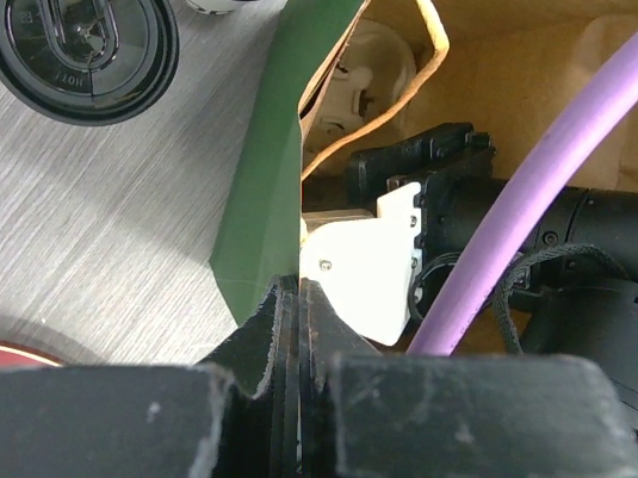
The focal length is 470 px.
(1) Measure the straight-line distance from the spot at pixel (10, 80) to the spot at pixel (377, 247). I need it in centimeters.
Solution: That's roughly 18.6 centimeters.
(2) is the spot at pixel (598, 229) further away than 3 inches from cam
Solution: yes
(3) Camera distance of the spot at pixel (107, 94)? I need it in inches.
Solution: It's roughly 8.7 inches from the lens.
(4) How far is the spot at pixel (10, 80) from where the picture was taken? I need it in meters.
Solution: It's roughly 0.211 meters from the lens.
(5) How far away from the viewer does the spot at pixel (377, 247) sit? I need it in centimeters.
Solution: About 17.9 centimeters.
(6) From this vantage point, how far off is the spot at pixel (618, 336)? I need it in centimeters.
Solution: I'd estimate 15.4 centimeters.
